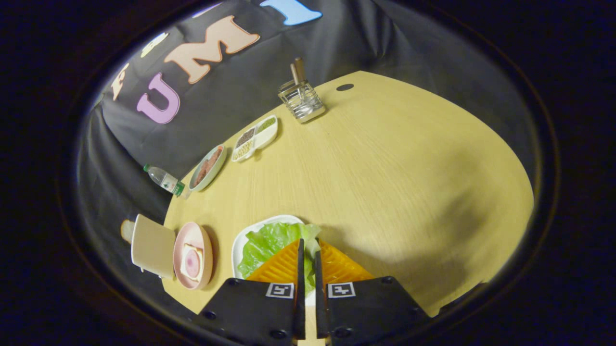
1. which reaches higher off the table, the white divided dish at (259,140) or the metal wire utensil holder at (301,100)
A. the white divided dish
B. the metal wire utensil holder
B
